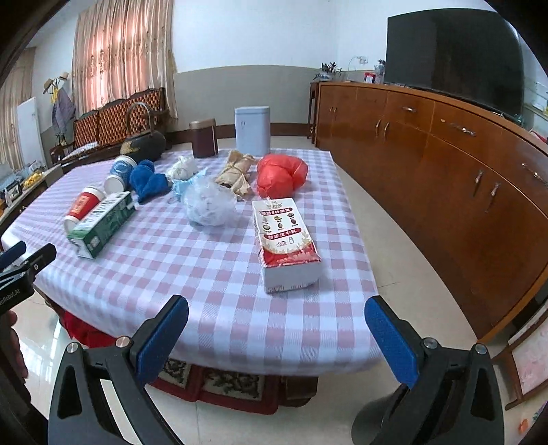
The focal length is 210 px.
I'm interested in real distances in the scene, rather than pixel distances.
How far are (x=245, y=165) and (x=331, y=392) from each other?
600mm

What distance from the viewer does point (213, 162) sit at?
46.8cm

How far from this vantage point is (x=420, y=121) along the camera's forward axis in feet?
2.38

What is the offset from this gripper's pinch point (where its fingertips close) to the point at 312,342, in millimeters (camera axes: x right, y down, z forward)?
(28, 48, 21)

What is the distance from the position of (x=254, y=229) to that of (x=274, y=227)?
0.190 feet

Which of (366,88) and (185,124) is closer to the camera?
(366,88)

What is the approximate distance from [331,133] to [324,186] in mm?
1702

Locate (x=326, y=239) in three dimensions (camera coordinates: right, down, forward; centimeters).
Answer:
(6.0, 0.5, 24.7)

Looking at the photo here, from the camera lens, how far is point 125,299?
6.69 inches

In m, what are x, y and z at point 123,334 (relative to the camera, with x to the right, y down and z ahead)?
(-0.173, 0.112, 0.173)

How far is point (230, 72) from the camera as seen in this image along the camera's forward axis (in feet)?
6.26

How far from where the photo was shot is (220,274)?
20.4cm

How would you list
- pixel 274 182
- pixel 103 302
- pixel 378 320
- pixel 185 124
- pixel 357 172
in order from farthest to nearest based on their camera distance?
1. pixel 185 124
2. pixel 357 172
3. pixel 274 182
4. pixel 103 302
5. pixel 378 320

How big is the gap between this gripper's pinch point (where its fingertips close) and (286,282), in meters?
0.06

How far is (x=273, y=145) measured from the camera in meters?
2.19

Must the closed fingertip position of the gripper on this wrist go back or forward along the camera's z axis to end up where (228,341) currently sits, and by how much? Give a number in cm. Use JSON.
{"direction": "forward", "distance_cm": 2.4}

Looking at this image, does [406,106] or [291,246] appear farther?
[406,106]

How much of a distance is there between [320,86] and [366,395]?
7.862 feet

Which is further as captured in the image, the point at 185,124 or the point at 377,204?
the point at 185,124

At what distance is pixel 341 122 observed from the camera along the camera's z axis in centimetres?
150.8

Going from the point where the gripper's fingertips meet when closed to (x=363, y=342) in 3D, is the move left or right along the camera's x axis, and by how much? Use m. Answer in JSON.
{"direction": "right", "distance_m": 0.071}

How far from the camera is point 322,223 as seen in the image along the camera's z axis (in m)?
0.27

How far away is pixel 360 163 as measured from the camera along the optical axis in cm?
136.6

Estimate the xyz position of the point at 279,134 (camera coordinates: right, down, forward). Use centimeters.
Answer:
(4.6, -132.8, 253.8)

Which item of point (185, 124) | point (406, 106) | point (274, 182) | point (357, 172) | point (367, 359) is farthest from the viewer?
point (185, 124)

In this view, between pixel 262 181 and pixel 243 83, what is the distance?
2483 millimetres

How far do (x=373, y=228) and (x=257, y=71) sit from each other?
7.410 ft
